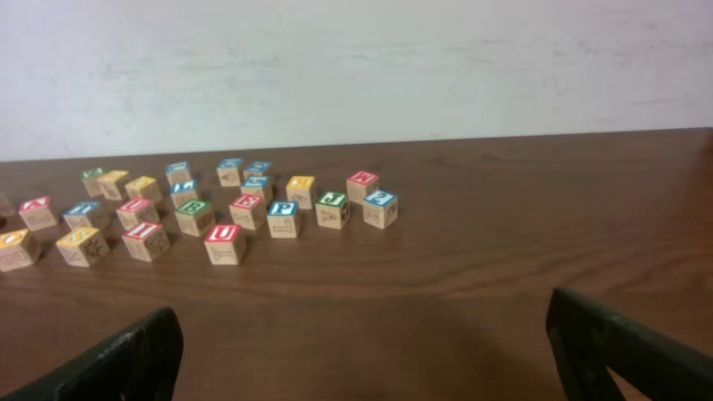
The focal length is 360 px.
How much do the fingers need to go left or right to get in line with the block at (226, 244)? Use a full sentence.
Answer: Compared with the fingertips, the block at (226, 244) sits off to the side by 5.0 in left.
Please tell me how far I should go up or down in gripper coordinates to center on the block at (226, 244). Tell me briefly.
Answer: Shift 4.7 in down.
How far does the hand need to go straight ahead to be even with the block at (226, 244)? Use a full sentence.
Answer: The gripper's remaining advance to be level with the block at (226, 244) is 9.3 in.
